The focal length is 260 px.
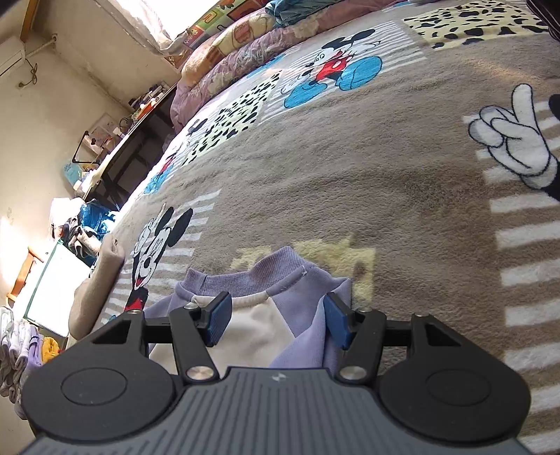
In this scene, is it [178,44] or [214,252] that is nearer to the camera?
[214,252]

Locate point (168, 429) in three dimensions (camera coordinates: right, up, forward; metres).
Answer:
(-0.020, -0.036, 0.035)

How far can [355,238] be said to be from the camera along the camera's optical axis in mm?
174

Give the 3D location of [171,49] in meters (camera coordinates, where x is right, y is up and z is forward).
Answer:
(-0.631, 1.116, 1.167)

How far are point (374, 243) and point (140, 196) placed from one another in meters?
0.84

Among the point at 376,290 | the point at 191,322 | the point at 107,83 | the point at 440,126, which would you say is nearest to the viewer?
the point at 191,322

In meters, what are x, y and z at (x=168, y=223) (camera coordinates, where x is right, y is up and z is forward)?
(-0.188, 0.022, 0.426)

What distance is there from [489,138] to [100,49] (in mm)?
2343

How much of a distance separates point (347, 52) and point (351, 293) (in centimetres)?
47.9

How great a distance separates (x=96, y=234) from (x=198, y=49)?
1.14m

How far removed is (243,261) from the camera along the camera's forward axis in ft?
0.79

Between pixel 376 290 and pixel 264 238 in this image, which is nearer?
pixel 376 290

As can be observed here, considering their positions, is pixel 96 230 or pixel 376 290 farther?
pixel 96 230

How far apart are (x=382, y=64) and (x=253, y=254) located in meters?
0.32

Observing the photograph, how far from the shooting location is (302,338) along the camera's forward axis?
12.9 centimetres

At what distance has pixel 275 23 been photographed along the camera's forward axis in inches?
30.30

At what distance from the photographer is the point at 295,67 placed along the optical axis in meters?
0.53

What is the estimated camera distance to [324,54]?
1.583ft

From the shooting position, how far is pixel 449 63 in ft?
0.66

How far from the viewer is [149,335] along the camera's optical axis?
0.09 m

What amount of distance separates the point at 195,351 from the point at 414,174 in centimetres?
17.7

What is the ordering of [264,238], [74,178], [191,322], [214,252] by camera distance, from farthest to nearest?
[74,178]
[214,252]
[264,238]
[191,322]

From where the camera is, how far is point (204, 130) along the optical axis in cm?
70.7
